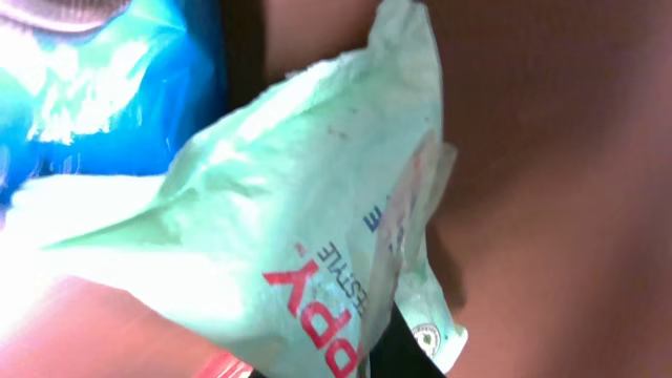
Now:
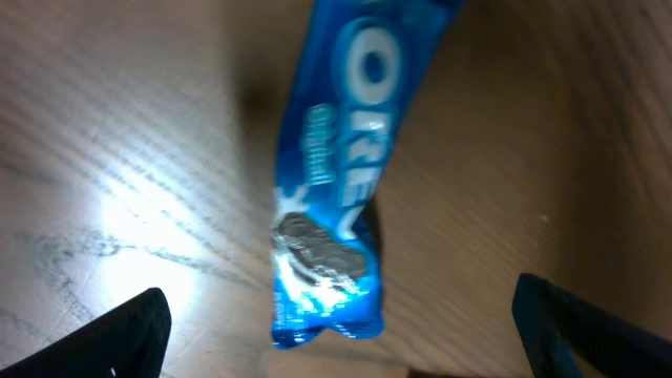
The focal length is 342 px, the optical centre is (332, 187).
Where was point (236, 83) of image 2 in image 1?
out of view
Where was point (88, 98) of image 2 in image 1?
out of view
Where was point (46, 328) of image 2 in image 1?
out of view
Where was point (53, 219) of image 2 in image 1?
out of view
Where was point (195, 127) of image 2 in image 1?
out of view
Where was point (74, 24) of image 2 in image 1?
out of view
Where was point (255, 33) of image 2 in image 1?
out of view
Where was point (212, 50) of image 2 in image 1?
out of view
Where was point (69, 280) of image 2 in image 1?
out of view
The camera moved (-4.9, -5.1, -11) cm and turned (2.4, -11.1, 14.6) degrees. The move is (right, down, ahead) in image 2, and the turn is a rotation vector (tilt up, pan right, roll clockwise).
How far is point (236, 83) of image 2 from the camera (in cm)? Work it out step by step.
Match in image 1: out of view, so can't triangulate
Depth by eye: about 15.6 cm
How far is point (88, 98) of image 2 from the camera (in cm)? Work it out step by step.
Match in image 1: out of view, so can't triangulate
Depth by eye: about 14.7 cm
